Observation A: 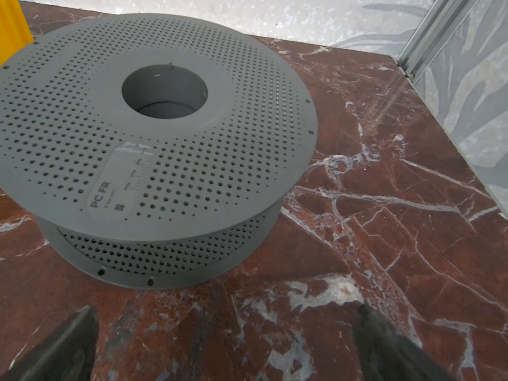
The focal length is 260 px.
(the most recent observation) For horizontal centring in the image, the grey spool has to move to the right.
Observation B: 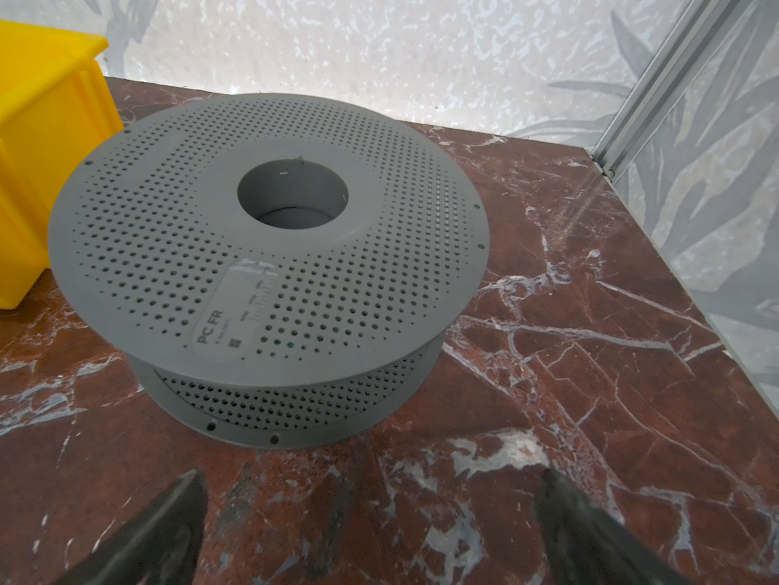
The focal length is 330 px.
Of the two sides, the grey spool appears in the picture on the left.
